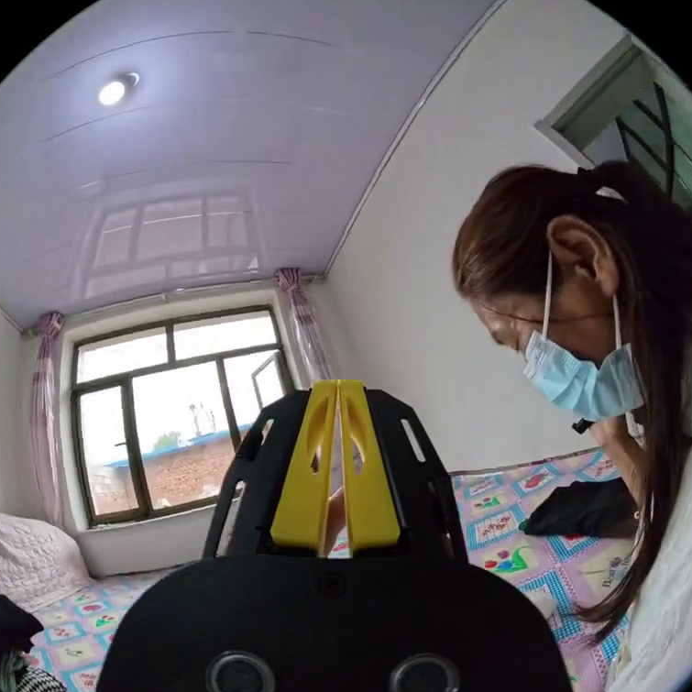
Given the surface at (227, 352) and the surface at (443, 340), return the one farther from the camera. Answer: The surface at (227, 352)
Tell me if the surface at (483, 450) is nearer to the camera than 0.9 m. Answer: No
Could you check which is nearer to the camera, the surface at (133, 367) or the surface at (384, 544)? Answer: The surface at (384, 544)
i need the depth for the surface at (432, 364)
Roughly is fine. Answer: Approximately 1.7 m
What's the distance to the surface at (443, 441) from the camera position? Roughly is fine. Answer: Approximately 1.7 m
